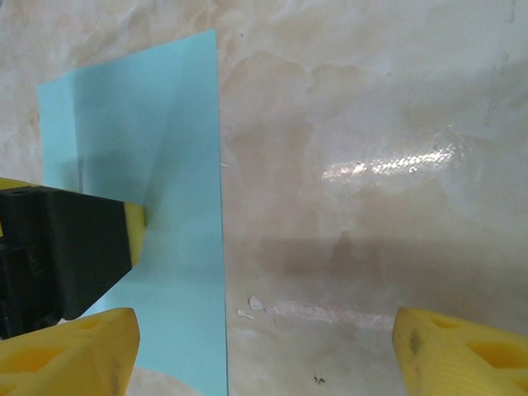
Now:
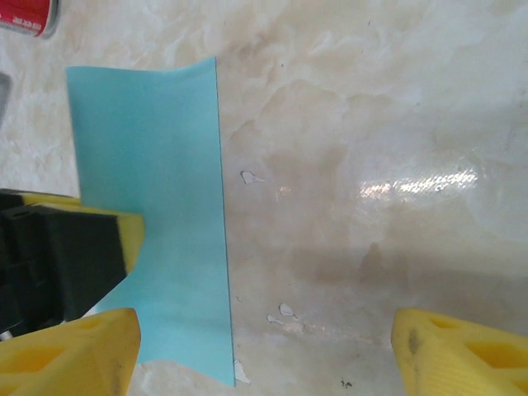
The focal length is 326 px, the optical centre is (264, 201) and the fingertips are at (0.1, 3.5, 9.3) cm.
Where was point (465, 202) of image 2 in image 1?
[441, 185]
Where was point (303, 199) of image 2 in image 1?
[268, 184]
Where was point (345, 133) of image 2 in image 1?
[311, 110]
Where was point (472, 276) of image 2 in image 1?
[449, 267]
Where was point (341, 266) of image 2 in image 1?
[310, 257]
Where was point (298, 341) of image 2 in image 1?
[269, 337]
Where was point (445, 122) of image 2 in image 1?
[418, 94]
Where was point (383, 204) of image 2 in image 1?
[353, 188]
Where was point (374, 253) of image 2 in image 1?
[345, 243]
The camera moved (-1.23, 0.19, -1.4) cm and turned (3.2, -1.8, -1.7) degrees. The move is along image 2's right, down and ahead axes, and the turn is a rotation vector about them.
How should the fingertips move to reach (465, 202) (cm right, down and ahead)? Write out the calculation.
In image 1: (441, 185)
Lens distortion: small
Corrected for the turn = (441, 185) rotated by (-3.2, 1.8, 1.7) degrees = (454, 209)
Shift in x = 454 − 465 = -11 px
Pixels from centre = 454 − 264 = 190 px
Depth = (focal length × move right − pixels from centre × move ahead) ÷ shift = (326 × (-1.23) − 190 × (-1.4)) ÷ (-11) = (-400.98 − (-266)) ÷ (-11) = -134.98 ÷ (-11) = 12.3 cm
Right of the camera = (x − centre x) × depth ÷ focal length = (465 − 264) × 12.3 ÷ 326 = 7.6 cm
Down from the camera = (y − centre y) × depth ÷ focal length = (202 − 201) × 12.3 ÷ 326 = 0.0 cm
From the fingertips = (right, down, depth) − fingertips = (7.6, 0.0, 12.3) − (0.1, 3.5, 9.3) = (7.5, -3.5, 3.0) cm
Is that point where the fingertips would close? no
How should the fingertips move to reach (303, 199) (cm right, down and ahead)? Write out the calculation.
In image 1: (268, 184)
Lens distortion: small
Corrected for the turn = (268, 184) rotated by (-3.2, 1.8, 1.7) degrees = (278, 202)
Shift in x = 278 − 303 = -25 px
Pixels from centre = 278 − 264 = 14 px
Depth = (focal length × move right − pixels from centre × move ahead) ÷ shift = (326 × (-1.23) − 14 × (-1.4)) ÷ (-25) = (-400.98 − (-19.6)) ÷ (-25) = -381.38 ÷ (-25) = 15.3 cm
Right of the camera = (x − centre x) × depth ÷ focal length = (303 − 264) × 15.3 ÷ 326 = 1.8 cm
Down from the camera = (y − centre y) × depth ÷ focal length = (199 − 201) × 15.3 ÷ 326 = -0.1 cm
From the fingertips = (right, down, depth) − fingertips = (1.8, -0.1, 15.3) − (0.1, 3.5, 9.3) = (1.7, -3.6, 6.0) cm
Is that point where the fingertips would close? no
